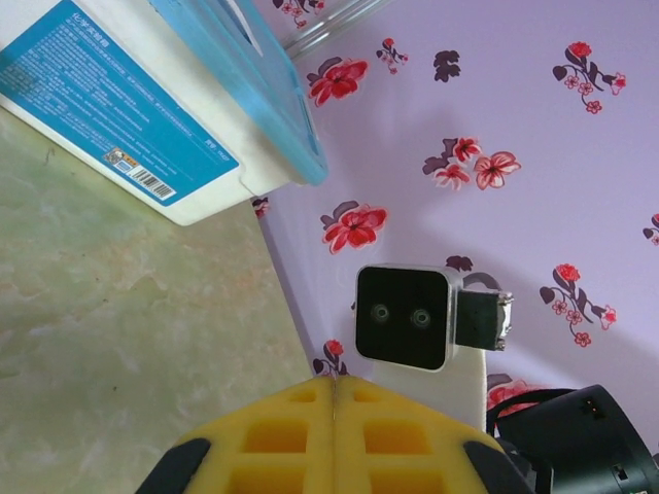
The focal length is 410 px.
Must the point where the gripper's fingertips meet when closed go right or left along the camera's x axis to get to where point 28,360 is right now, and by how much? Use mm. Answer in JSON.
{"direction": "left", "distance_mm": 193}

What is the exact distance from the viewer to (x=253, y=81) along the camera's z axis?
12.82 inches

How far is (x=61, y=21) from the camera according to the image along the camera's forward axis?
0.274 metres

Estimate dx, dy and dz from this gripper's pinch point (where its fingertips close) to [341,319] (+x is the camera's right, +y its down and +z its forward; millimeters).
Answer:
(19, 93, 589)

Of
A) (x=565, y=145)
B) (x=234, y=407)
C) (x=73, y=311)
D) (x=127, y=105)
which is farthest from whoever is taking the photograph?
(x=565, y=145)

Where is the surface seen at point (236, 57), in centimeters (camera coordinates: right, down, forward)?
(-7.4, -15.0, 31.7)

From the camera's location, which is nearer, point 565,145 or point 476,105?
point 565,145

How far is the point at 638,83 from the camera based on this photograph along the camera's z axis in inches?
22.86

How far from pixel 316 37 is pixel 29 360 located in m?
0.695

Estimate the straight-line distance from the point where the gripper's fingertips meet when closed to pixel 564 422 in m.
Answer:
0.169

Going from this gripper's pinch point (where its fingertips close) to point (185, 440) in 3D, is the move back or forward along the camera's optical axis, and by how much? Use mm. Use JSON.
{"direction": "back", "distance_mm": 32}

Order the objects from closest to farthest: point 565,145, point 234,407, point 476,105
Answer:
point 234,407 < point 565,145 < point 476,105

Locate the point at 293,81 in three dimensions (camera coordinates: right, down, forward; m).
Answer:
(-0.044, -0.203, 0.496)

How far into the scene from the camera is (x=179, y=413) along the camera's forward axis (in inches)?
13.63

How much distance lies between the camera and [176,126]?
35.4 centimetres

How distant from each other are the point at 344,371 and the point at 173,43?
0.536 m

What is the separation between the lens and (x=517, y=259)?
0.606 m

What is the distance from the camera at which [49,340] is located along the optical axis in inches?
10.80

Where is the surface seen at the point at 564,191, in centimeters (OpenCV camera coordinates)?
(34.9, -8.1, 59.6)

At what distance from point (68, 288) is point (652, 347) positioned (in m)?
0.679

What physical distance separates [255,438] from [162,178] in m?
0.377

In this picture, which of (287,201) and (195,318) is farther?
(287,201)

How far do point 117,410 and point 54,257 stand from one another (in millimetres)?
125

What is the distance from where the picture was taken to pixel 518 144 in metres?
0.626

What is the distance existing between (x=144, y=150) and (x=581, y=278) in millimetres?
584

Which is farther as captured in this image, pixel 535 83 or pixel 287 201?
pixel 287 201

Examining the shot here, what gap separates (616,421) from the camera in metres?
0.192
